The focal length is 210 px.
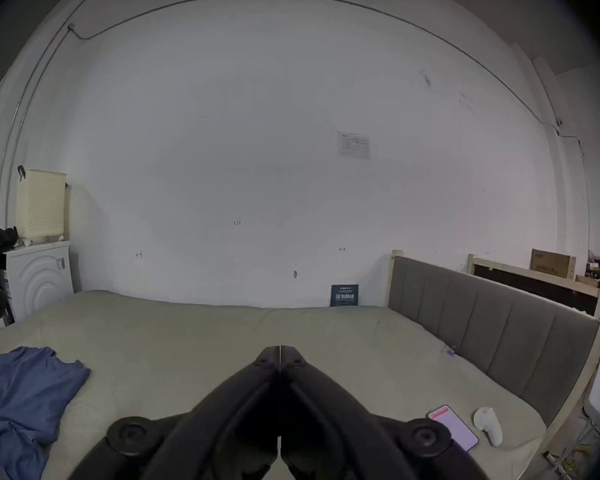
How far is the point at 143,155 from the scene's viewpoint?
1017 mm

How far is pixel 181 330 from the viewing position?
0.74 m

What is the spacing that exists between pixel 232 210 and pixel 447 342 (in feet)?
3.95

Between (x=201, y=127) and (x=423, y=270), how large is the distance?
1.43 m

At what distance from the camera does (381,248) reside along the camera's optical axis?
1.28 m

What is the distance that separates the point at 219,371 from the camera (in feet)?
1.74

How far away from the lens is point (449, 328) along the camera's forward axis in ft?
2.17

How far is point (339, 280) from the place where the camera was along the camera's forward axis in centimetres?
124.8

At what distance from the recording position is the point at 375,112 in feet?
4.01

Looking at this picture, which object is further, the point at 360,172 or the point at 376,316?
the point at 360,172

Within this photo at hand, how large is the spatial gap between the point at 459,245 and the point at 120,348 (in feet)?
6.98

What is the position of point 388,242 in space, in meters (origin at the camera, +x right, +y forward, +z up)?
(0.559, 1.284, -0.009)

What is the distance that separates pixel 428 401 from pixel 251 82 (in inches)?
67.59

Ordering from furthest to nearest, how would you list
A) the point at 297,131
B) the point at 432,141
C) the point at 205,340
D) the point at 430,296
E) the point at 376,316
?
the point at 432,141 → the point at 297,131 → the point at 376,316 → the point at 430,296 → the point at 205,340

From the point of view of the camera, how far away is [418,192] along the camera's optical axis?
1.30 m

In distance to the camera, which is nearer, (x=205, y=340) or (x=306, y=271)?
(x=205, y=340)

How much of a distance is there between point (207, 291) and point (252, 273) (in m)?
0.29

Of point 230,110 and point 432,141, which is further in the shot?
point 432,141

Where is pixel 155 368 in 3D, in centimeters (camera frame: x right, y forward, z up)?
(-43.5, 46.6, -38.7)

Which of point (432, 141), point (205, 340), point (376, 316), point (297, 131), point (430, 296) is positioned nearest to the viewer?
point (205, 340)

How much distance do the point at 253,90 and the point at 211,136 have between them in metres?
0.40

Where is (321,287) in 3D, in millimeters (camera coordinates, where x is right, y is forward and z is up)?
(127, 1234, -278)

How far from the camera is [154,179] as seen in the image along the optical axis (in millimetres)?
1044
